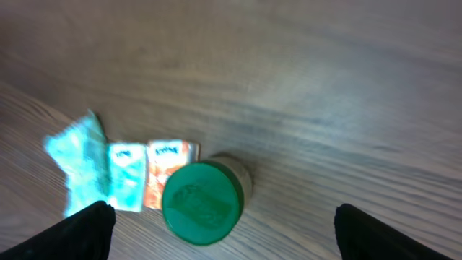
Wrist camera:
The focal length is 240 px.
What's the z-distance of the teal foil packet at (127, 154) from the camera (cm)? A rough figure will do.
26
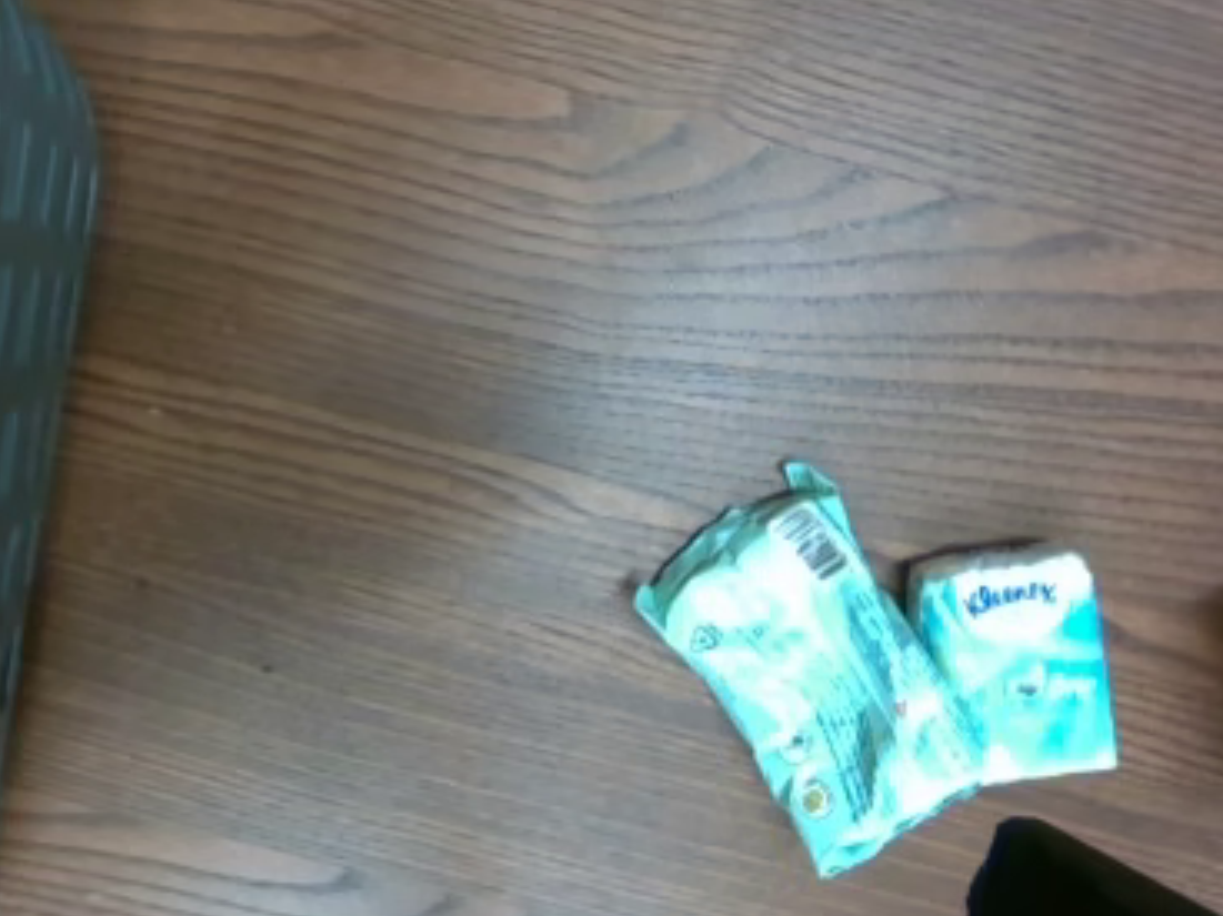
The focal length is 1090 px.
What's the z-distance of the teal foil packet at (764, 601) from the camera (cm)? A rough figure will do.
36
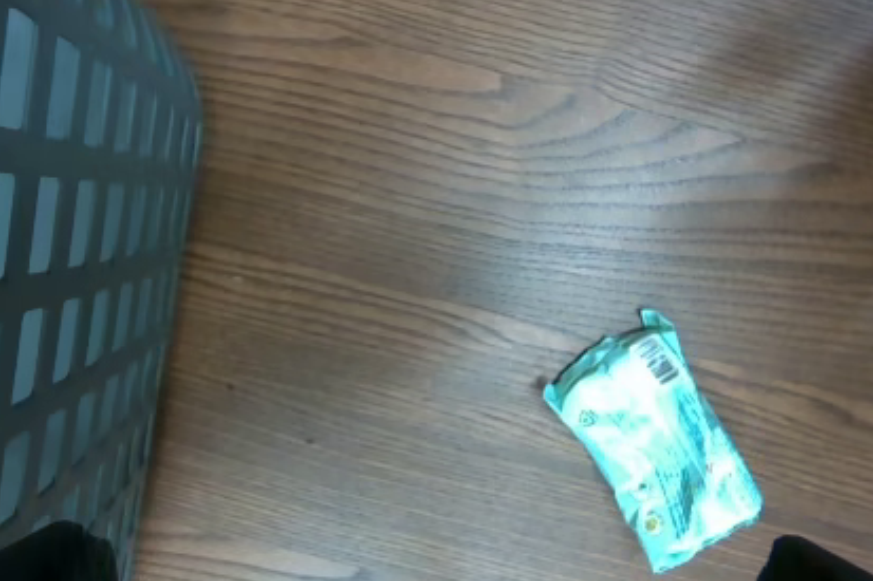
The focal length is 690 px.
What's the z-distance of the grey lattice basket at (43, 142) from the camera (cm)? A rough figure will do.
17
